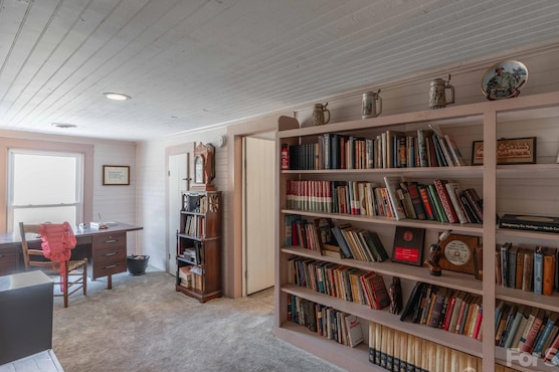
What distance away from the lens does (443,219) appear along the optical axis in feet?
6.46

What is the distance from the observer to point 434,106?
1.96m

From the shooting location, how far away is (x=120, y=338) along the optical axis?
2.84m

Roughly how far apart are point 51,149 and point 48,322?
4.46 metres

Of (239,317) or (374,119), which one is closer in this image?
(374,119)

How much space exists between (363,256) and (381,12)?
1681mm

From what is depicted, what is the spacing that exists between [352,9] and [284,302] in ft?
7.93

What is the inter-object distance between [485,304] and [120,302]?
3761 millimetres

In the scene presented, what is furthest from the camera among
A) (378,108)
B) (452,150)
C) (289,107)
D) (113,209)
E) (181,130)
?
(113,209)

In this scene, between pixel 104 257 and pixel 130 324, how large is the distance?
4.68ft

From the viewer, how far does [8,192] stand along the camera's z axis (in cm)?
453

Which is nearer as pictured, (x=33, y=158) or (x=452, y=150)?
(x=452, y=150)

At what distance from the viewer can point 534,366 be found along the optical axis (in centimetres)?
155

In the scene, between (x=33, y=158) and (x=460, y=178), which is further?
(x=33, y=158)

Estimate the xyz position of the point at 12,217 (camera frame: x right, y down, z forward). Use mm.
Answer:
(-3884, 467, 4570)

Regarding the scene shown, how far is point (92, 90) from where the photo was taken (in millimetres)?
2594

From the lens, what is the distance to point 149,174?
5419mm

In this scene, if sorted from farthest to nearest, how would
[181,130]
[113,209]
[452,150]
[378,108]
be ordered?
[113,209], [181,130], [378,108], [452,150]

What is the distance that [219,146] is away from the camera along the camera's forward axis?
4.00 metres

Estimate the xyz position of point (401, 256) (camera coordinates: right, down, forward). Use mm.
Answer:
(923, 536, 2263)

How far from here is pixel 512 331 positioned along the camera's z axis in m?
1.67

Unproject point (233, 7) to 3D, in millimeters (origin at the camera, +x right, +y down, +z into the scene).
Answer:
(-199, -785, 1374)

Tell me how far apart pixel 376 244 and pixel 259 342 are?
139cm
